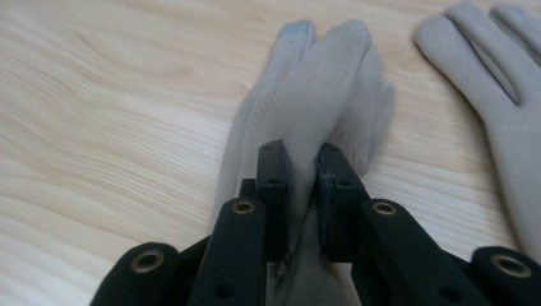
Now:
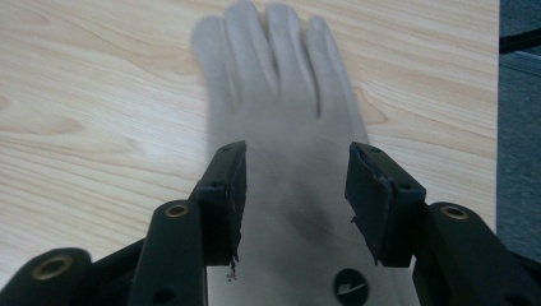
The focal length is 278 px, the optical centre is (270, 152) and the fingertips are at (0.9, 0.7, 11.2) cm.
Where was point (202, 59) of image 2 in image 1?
[441, 56]
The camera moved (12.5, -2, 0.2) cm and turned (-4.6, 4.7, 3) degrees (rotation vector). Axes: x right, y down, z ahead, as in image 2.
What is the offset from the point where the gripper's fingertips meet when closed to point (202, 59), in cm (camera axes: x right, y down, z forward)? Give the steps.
Match in image 1: (441, 56)
Lens distortion: small
Corrected for the turn = (441, 56) rotated by (4.6, -4.7, -3) degrees = (410, 27)
Disparity in x = 410 − 202 = 208 px
Pixels from centre = 410 − 270 = 140 px
Depth = (focal length × move right − pixels from centre × move ahead) / disparity = (278 × 12.5 − 140 × 0.2) / 208 = (3475 − 28) / 208 = 3447 / 208 = 16.6 cm
Right of the camera = (x − centre x) × depth / focal length = (202 − 270) × 16.6 / 278 = -4.1 cm
Down from the camera = (y − centre y) × depth / focal length = (59 − 152) × 16.6 / 278 = -5.6 cm
From the fingertips = (right, down, depth) − fingertips = (-4.1, -5.6, 16.6) − (0.9, 0.7, 11.2) = (-5.0, -6.3, 5.4) cm
Would closing now pinch that exact spot? no
